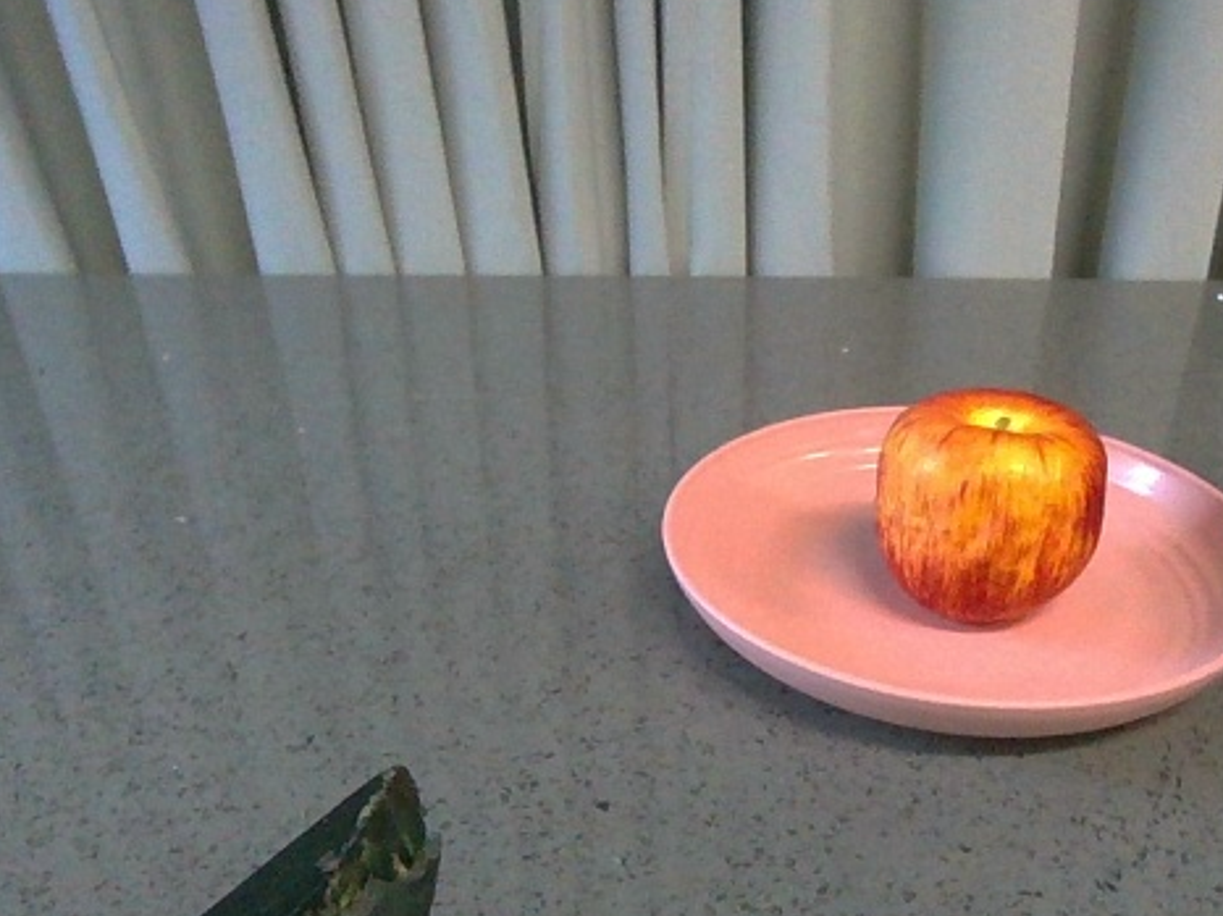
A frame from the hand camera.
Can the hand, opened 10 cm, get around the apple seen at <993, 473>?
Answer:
Yes
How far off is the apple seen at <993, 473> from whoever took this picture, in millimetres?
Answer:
Around 291 mm.
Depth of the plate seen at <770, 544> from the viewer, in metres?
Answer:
About 0.369 m from the camera.
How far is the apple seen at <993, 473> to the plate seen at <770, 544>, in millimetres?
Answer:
Estimated: 100 mm.
